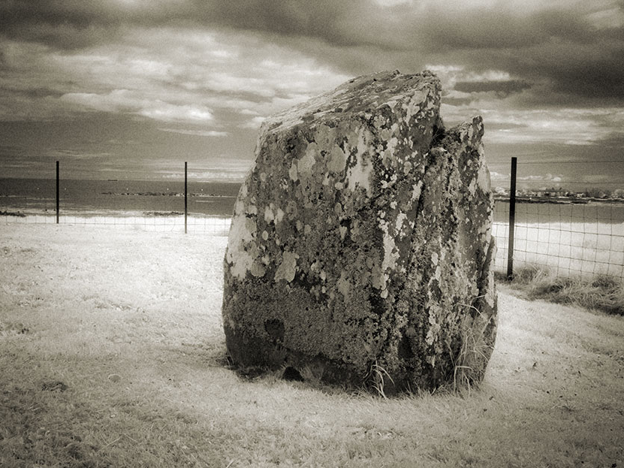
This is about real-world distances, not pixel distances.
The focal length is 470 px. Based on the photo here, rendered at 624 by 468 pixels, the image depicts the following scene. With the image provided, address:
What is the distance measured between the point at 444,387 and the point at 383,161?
69.8 inches

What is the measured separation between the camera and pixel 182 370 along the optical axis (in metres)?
3.64

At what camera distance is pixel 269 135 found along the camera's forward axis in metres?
4.00

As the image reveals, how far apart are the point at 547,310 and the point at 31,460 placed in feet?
19.8

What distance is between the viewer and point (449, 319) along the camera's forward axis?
3.64 metres

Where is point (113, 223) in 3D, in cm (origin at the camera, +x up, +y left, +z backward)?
(41, 768, -1813)

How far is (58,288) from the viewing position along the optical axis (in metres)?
5.71

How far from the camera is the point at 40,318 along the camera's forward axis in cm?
448

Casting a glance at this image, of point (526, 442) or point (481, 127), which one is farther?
point (481, 127)

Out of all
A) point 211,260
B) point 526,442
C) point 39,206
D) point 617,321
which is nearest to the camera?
point 526,442

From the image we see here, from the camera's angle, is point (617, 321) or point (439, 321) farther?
point (617, 321)

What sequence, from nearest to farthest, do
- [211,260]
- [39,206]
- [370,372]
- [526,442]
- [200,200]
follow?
[526,442]
[370,372]
[211,260]
[39,206]
[200,200]

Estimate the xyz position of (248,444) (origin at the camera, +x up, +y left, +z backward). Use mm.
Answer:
(-1143, 347, -2556)

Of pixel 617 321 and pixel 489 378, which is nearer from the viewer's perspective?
pixel 489 378

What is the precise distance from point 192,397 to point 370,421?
116cm

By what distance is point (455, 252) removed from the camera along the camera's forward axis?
3708mm

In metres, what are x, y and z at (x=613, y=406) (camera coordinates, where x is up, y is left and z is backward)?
(-1.21, -2.12, -3.30)

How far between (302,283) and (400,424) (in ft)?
4.31

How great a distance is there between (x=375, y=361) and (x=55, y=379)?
2179 millimetres

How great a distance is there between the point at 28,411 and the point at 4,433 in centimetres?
22

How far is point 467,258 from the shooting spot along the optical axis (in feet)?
12.6

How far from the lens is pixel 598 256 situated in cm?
931

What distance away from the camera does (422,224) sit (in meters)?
3.58
